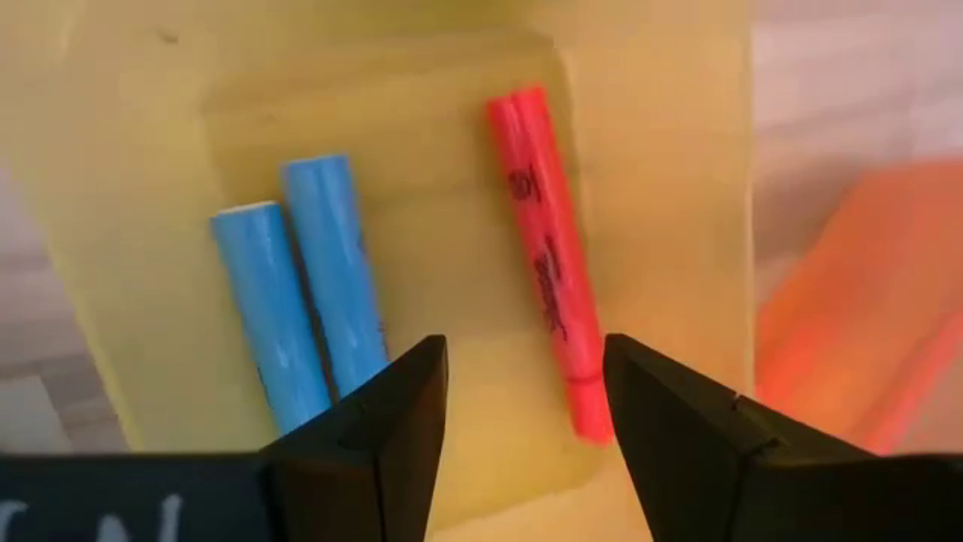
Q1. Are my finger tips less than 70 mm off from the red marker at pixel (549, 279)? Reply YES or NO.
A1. YES

